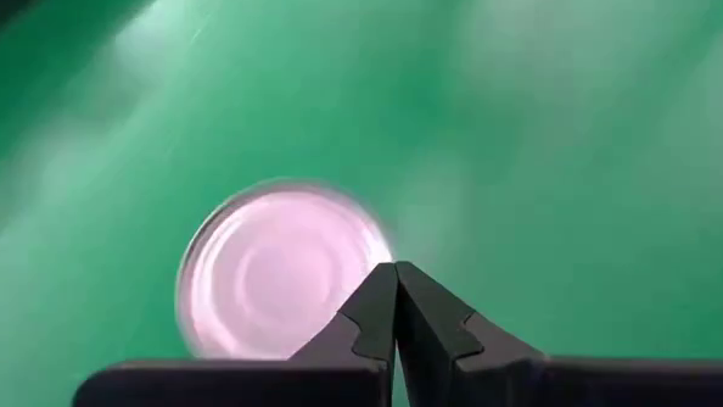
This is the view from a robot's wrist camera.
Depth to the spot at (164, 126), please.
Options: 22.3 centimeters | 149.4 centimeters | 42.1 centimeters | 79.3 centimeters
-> 22.3 centimeters
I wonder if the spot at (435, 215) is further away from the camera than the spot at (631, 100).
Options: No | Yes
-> No
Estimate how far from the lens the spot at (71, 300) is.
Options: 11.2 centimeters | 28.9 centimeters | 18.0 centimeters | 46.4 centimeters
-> 18.0 centimeters
